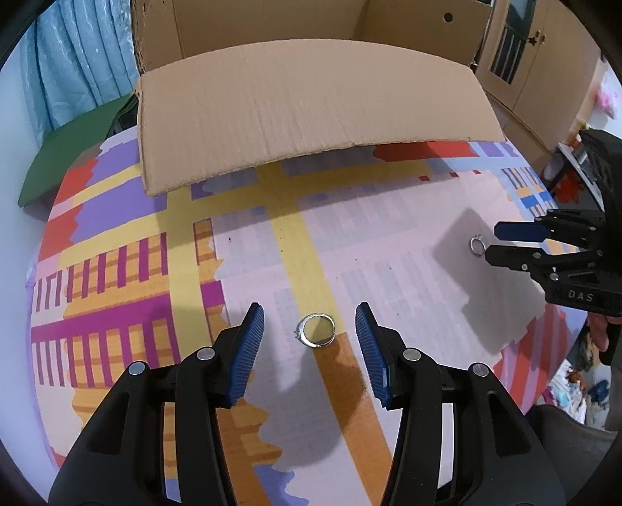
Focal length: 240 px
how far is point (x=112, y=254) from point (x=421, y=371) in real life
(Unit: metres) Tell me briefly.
~0.239 m
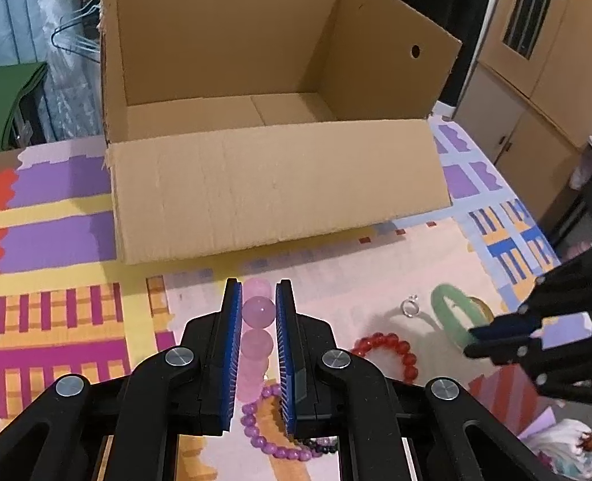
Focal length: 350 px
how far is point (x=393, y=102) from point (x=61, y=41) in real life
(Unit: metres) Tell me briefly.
~0.777 m
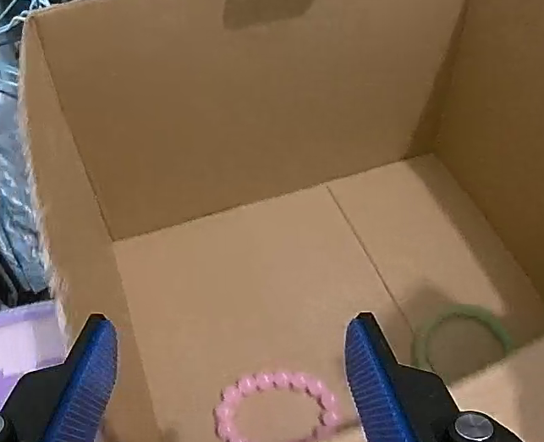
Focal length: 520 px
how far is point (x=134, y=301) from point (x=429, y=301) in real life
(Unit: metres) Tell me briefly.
~0.220 m
